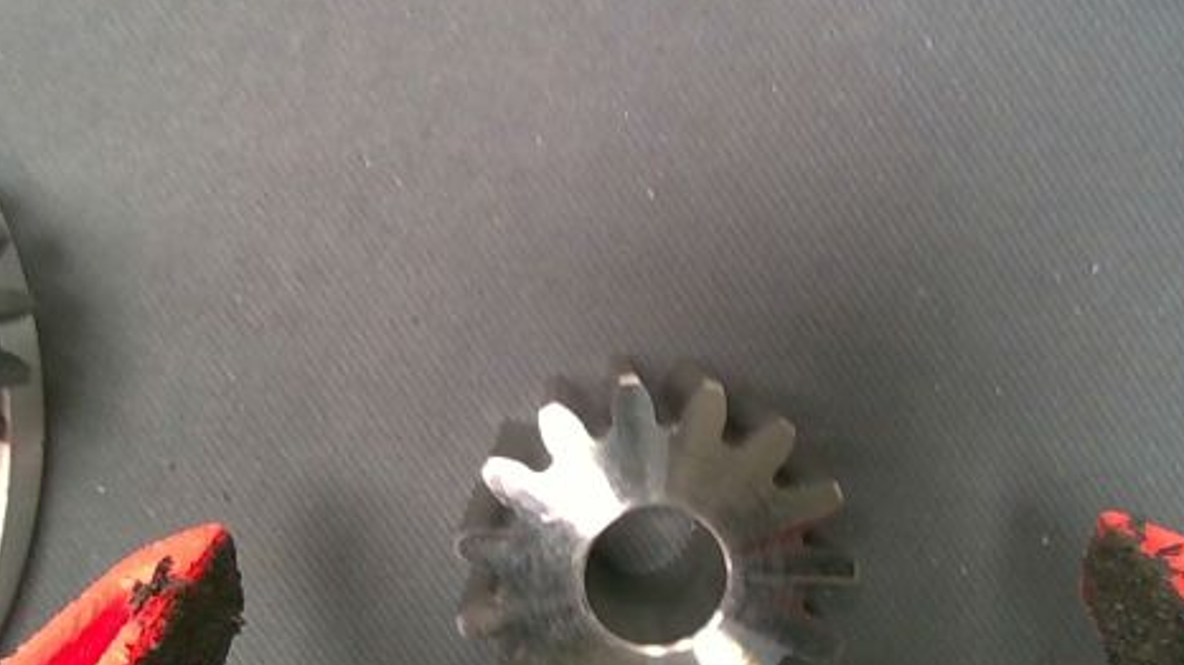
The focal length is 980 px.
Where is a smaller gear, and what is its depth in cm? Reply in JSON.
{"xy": [555, 554], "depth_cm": 10.1}
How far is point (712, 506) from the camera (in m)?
0.101
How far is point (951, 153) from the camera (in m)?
0.123
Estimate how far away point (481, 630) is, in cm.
10.1
